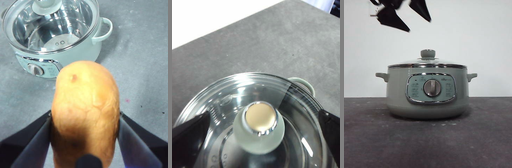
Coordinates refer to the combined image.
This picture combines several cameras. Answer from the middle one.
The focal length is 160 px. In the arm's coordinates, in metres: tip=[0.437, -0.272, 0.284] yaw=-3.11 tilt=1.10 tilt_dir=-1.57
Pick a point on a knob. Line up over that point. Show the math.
Knob: at (259, 126)
Spot straight below the gripper: (260, 154)
Error right in the picture ≈ -0.002 m
Error up in the picture ≈ 0.024 m
Picture right, in the arm's axes = (cos(yaw), sin(yaw)) = (cos(-3.11), sin(-3.11)) = (-1.000, -0.032)
Picture up, in the arm's axes = (-sin(yaw), cos(yaw)) = (0.032, -1.000)
Move = error right * picture right + error up * picture up = -0.002 * (-1.000, -0.032) + 0.024 * (0.032, -1.000) = (0.003, -0.024) m
New position = tip + move = (0.437, -0.272) + (0.003, -0.024) = (0.440, -0.296) m
Length of the move = sqrt(0.003^2 + (-0.024)^2) = 0.024 m
Lined up before moving (within 0.02 m)? 0.024 >= 0.02, so no
